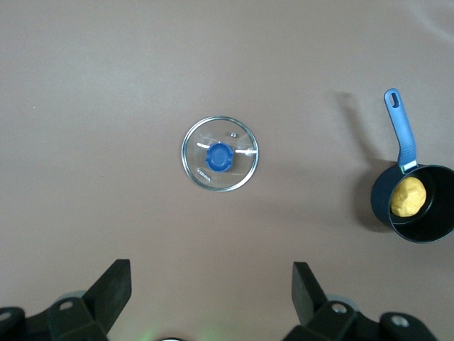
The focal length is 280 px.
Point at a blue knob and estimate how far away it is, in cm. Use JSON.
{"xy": [220, 153], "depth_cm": 57.2}
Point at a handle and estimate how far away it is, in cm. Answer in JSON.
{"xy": [393, 101], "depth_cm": 53.0}
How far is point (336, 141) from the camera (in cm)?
63.0
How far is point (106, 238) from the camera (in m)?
0.66
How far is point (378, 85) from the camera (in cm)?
61.0
